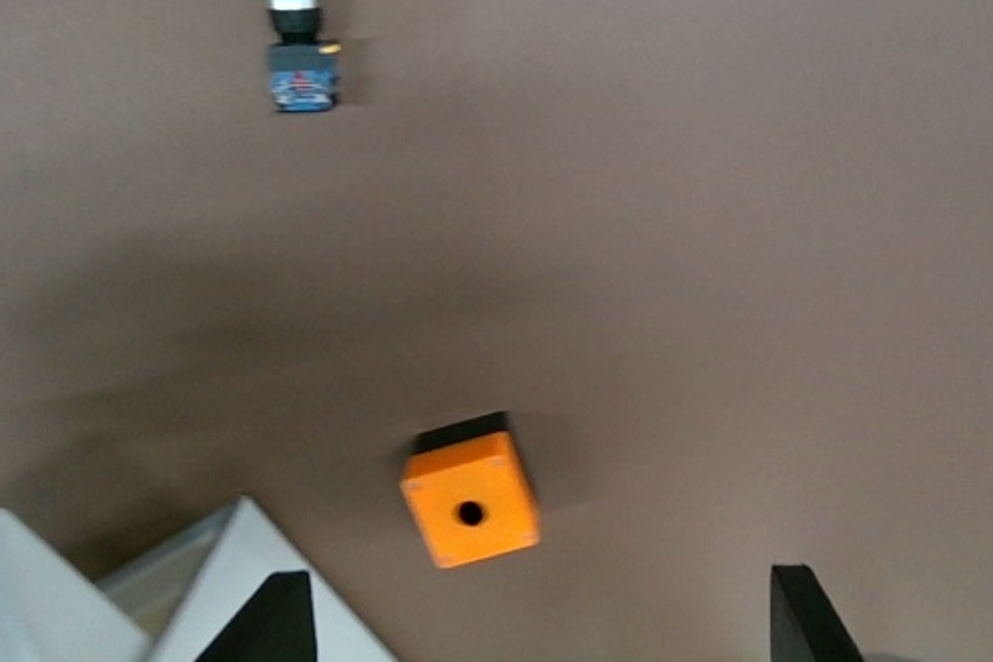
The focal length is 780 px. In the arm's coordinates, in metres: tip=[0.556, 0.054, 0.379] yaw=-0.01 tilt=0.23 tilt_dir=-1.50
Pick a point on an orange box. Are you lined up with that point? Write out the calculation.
Orange box: pixel (466, 490)
Where the gripper would land: (560, 195)
Gap right in the picture ≈ -0.068 m
Gap up in the picture ≈ -0.189 m
Picture right, in the arm's axes = (cos(yaw), sin(yaw)) = (cos(-0.01), sin(-0.01)) = (1.000, -0.010)
Picture up, in the arm's axes = (-sin(yaw), cos(yaw)) = (0.010, 1.000)
Move = gap right × picture right + gap up × picture up = -0.068 × (1.000, -0.010) + (-0.189) × (0.010, 1.000) = (-0.070, -0.188) m
Goal = tip + move = (0.556, 0.054) + (-0.070, -0.188) = (0.486, -0.134) m
Distance to move = √((-0.070)² + (-0.188)²) = 0.201 m
Lined up (within 0.02 m)? 0.201 ≥ 0.02, so no
